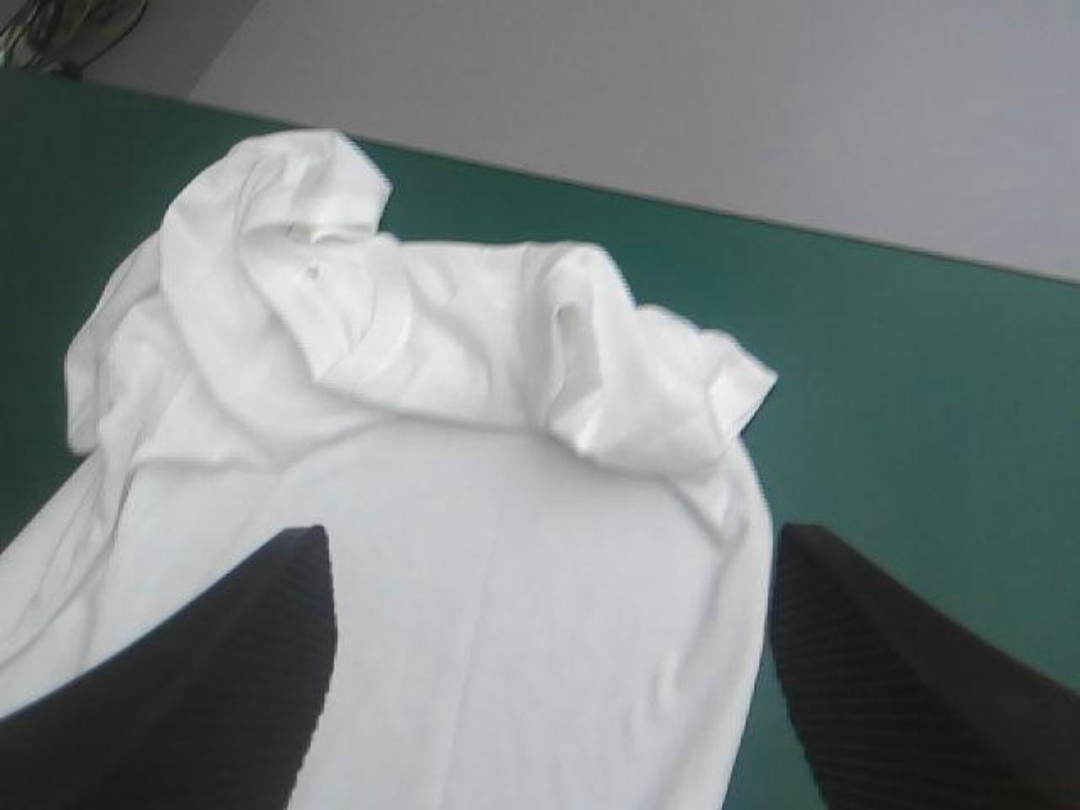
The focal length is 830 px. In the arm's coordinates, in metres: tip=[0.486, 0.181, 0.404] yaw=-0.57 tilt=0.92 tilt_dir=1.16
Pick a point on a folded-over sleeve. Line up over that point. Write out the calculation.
Folded-over sleeve: at (650, 380)
Spot straight below the gripper: (671, 779)
Offset right in the picture: about 0.004 m
Offset up in the picture: about 0.188 m
Picture right, in the arm's axes = (cos(yaw), sin(yaw)) = (cos(-0.57), sin(-0.57)) = (0.842, -0.540)
Picture up, in the arm's axes = (-sin(yaw), cos(yaw)) = (0.540, 0.842)
Move = offset right * picture right + offset up * picture up = 0.004 * (0.842, -0.540) + 0.188 * (0.540, 0.842) = (0.105, 0.156) m
New position = tip + move = (0.486, 0.181) + (0.105, 0.156) = (0.591, 0.337) m
Distance to move = sqrt(0.105^2 + 0.156^2) = 0.188 m
Already lined up (within 0.02 m)? 0.188 >= 0.02, so no
